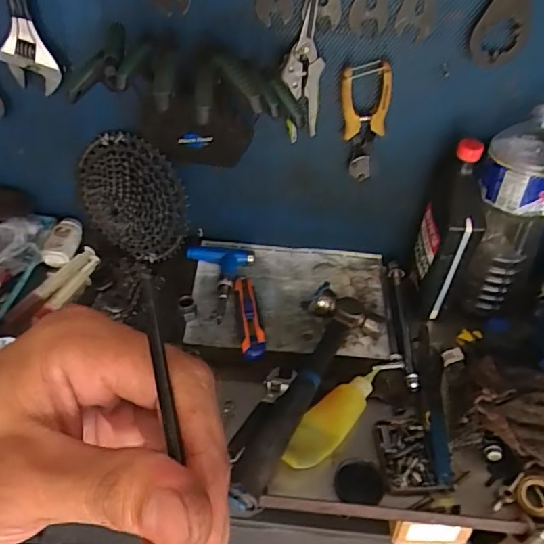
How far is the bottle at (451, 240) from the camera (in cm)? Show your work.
Opposite edges: (475, 138), (424, 319)
Actual size parallel to the image plane ≈ 25.7 cm
Apparent size = √((475 - 424)² + (319 - 138)²) = 188 px
Focal length ≈ 530 px
Distance from the camera = focal length × actual size / apparent size = 530 × 25.7 / 188 = 72.5 cm
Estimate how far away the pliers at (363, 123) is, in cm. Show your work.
Opposite edges: (366, 63), (366, 179)
Actual size parallel to the image plane ≈ 15.3 cm
Apparent size = 179 - 63 = 116 px
Distance from the camera = focal length × actual size / apparent size = 530 × 15.3 / 116 = 69.9 cm
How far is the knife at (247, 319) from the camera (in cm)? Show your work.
Opposite edges: (245, 277), (255, 359)
Actual size parallel to the image plane ≈ 11.9 cm
Apparent size = √((255 - 245)² + (359 - 277)²) = 83 px
Distance from the camera = focal length × actual size / apparent size = 530 × 11.9 / 83 = 76.0 cm
